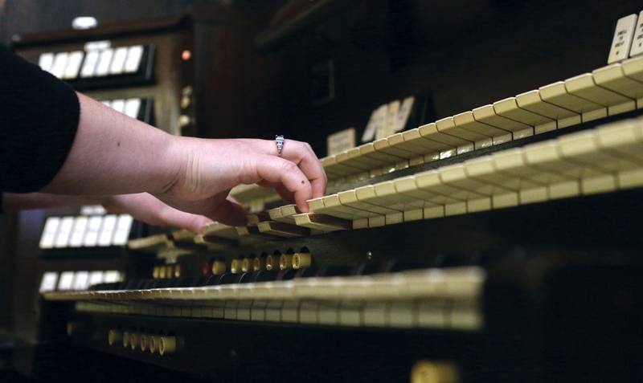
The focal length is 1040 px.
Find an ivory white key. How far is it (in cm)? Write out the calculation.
Pixel: (571, 101)
Opposite edges: (539, 87), (605, 116)
Apparent span = sqrt((605 - 539)^2 + (116 - 87)^2) = 72 px
True span: about 5.5 cm
Distance from the camera = focal length * true span / apparent span = 1040 * 5.5 / 72 = 79.4 cm
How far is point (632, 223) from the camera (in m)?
0.715
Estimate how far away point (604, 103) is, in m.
0.788
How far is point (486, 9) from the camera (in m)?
1.164
